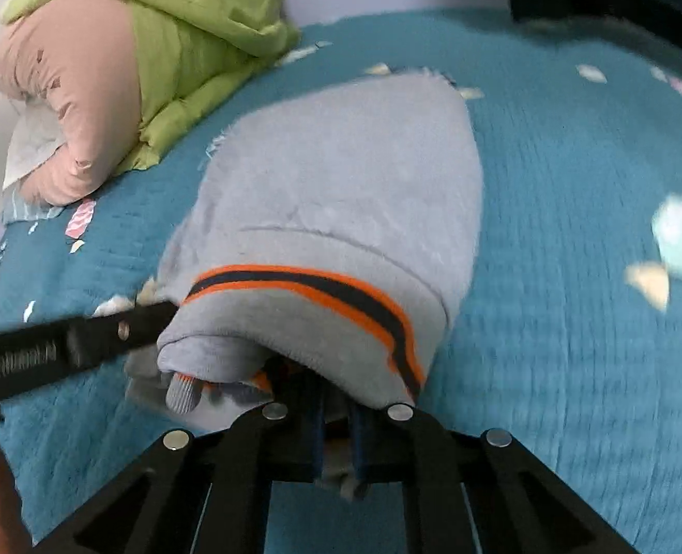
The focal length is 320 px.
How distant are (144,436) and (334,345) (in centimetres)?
20.5

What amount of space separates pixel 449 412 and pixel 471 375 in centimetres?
2.4

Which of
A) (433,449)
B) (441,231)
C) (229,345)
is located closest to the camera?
(433,449)

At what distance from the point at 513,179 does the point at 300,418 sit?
25.5 centimetres

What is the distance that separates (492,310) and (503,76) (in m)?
0.377

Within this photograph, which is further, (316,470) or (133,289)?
(133,289)

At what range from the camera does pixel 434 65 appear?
0.408 meters

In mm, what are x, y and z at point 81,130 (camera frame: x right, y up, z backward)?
(-382, 218, -317)

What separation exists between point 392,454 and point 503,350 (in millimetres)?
128

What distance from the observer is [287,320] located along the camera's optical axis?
84mm

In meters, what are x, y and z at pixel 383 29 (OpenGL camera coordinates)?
(0.110, 0.604, -0.603)

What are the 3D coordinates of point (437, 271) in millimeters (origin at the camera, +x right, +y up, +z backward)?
(40, 2, -127)

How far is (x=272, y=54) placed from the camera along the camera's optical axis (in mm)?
537

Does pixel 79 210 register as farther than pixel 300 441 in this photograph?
Yes

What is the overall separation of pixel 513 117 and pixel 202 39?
47.7 centimetres

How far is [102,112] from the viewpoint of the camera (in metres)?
0.326

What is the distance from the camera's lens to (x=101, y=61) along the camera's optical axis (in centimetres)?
28.1

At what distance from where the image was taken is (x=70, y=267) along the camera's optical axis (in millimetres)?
363

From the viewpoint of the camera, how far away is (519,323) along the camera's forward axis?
170mm

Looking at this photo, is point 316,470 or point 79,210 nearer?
point 316,470

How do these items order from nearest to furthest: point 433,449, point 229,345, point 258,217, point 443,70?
point 433,449 < point 229,345 < point 258,217 < point 443,70

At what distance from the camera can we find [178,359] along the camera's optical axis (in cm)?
8.8

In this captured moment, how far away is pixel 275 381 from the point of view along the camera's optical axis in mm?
92
